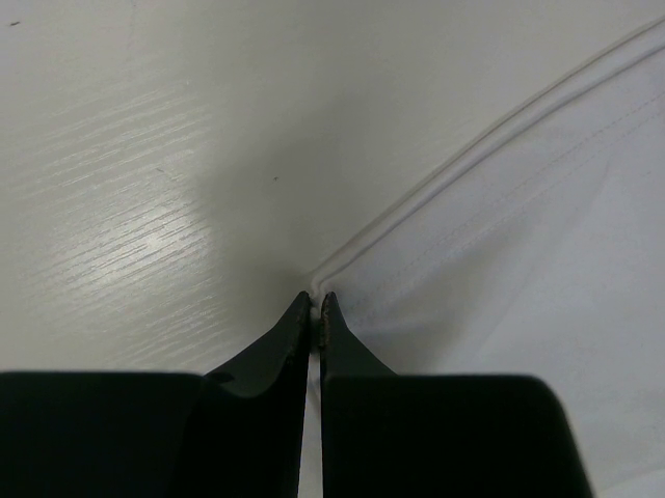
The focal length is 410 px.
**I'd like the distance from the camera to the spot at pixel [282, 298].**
148 mm

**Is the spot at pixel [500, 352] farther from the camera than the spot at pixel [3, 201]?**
Yes

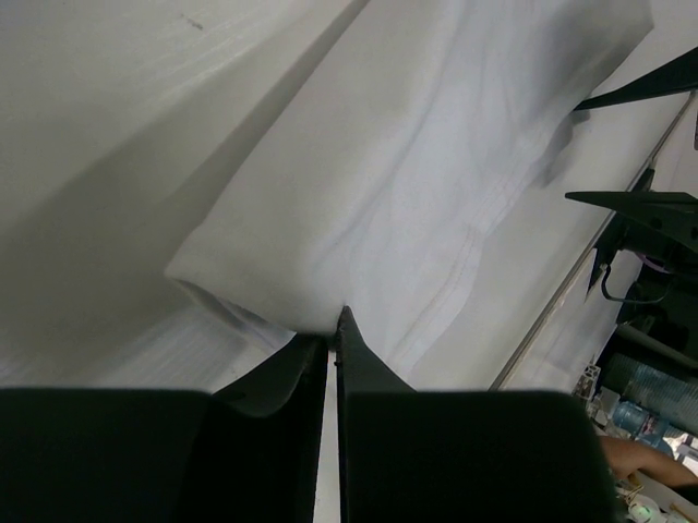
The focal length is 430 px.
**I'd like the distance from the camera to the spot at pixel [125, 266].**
123 mm

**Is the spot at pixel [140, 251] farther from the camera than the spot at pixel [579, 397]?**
No

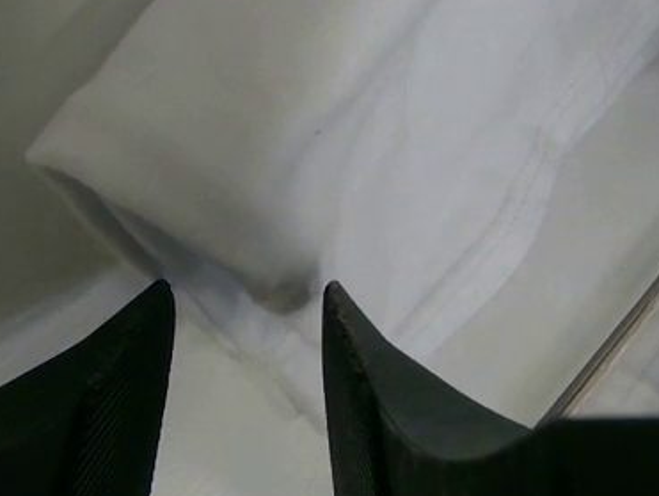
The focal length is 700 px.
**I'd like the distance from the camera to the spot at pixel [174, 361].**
181 mm

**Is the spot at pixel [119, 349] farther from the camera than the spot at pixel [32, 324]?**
No

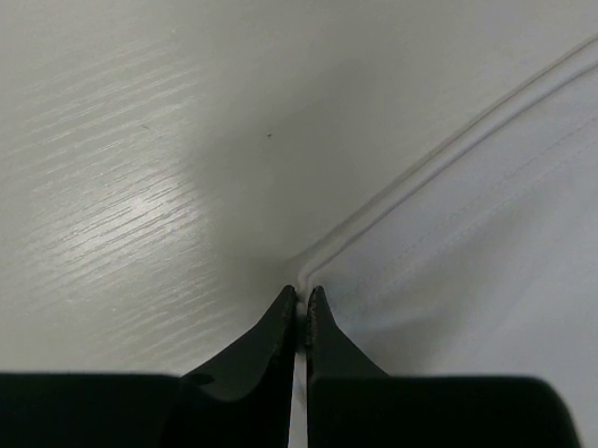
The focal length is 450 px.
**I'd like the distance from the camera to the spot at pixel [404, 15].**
134 mm

